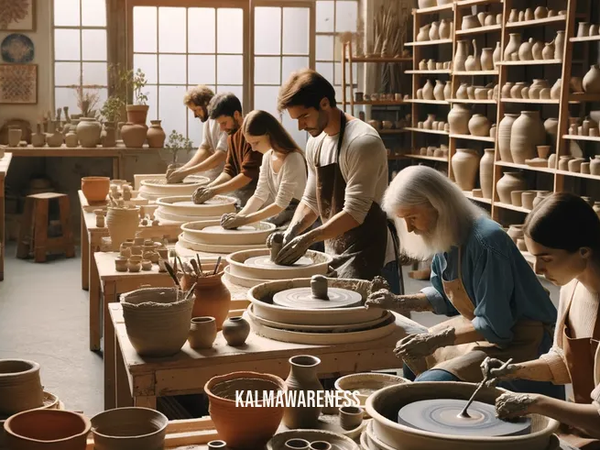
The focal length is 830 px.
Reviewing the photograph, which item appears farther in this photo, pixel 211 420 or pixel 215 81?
pixel 215 81

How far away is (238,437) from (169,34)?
8.37 m

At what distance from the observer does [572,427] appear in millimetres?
2359

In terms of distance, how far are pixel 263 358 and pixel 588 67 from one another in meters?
5.53

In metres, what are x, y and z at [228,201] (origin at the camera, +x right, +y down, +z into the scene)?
(-0.47, -0.16, 5.42)

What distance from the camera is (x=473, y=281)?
9.42 feet

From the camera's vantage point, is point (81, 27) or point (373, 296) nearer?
point (373, 296)

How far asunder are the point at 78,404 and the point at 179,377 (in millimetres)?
2102

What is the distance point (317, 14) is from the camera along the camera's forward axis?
32.9 ft

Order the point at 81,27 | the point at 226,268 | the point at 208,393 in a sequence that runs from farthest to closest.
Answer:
1. the point at 81,27
2. the point at 226,268
3. the point at 208,393

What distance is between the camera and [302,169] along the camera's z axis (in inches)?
196

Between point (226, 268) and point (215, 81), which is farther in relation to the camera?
point (215, 81)

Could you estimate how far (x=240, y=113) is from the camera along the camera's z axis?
19.9 feet

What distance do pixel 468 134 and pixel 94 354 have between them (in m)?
4.96

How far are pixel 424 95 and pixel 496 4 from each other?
1299 mm

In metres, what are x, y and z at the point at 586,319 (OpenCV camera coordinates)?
(0.82, 0.27, 2.37)

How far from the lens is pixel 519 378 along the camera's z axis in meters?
2.62

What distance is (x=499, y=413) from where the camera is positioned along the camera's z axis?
1941mm

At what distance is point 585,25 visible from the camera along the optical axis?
6.85 meters

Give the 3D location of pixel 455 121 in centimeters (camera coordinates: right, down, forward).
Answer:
(164, -109, 874)

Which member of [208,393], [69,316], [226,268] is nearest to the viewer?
[208,393]

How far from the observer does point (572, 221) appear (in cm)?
225

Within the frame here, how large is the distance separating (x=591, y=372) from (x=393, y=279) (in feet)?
6.10
